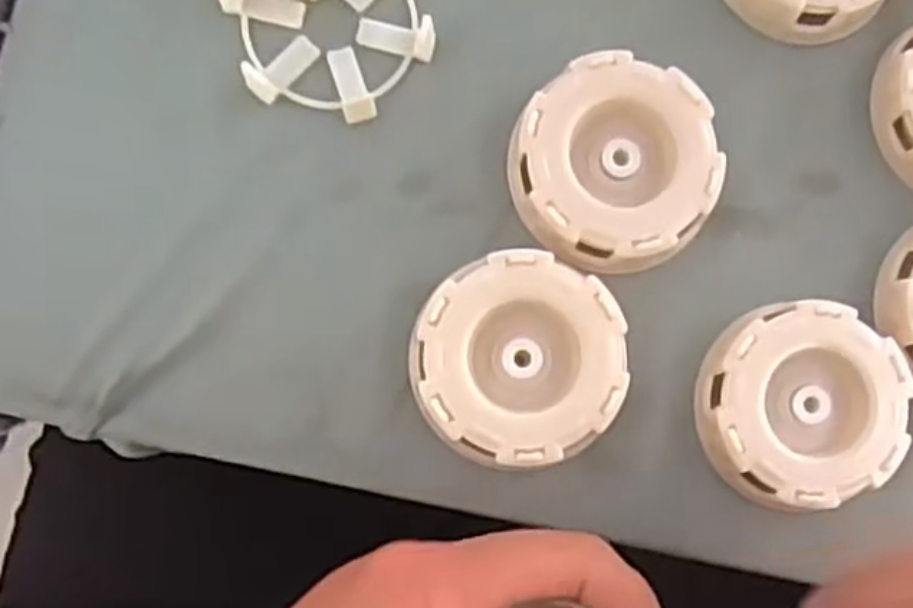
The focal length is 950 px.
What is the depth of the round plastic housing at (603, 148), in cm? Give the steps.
Edge pixels: (616, 50), (616, 273)
Real size ≈ 6.7 cm
Size in pixels = 273 − 50 = 223 px
Depth = focal length × real size / size in pixels = 950 × 6.7 / 223 = 28.5 cm
